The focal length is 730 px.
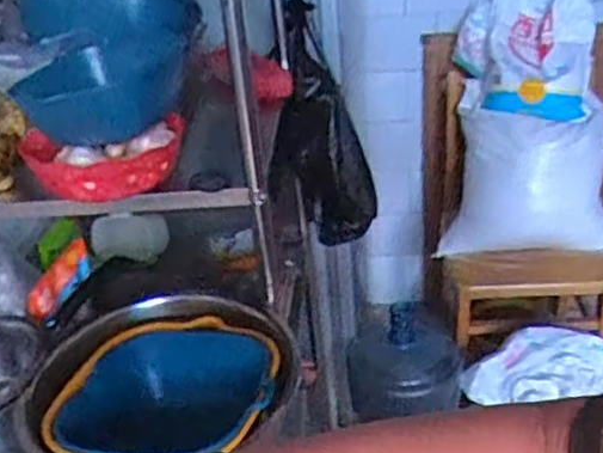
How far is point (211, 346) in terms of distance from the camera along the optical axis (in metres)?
0.86

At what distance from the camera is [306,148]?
3.835ft

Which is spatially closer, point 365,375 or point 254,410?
point 254,410

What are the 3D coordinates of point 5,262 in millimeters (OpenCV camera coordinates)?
(-410, 50, 1006)

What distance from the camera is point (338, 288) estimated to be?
1470mm

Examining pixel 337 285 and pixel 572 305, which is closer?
pixel 337 285

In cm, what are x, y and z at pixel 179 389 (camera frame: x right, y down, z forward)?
(-14.1, 18.8, 84.0)

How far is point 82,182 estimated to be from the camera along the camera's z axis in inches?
30.21

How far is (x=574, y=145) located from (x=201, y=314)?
3.734 ft

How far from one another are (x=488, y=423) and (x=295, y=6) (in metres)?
0.89

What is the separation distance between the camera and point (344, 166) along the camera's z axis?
3.989 ft

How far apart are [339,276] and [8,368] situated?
71.6 cm

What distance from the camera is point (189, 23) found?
1012mm

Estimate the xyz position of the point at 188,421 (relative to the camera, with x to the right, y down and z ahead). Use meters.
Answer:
(-0.129, 0.221, 0.824)

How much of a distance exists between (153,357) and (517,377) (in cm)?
101.7

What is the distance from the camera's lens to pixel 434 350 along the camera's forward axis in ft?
5.22

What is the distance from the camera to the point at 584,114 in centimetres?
168.5

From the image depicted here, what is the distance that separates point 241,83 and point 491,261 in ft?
3.59

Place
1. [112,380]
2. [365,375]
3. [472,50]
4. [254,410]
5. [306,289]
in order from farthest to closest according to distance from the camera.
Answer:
[472,50]
[365,375]
[306,289]
[112,380]
[254,410]

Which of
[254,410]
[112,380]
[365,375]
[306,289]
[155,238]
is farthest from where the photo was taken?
[365,375]

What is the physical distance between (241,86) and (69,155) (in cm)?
21.3

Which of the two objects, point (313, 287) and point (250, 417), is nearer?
point (250, 417)

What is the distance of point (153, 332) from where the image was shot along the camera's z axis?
0.87 metres
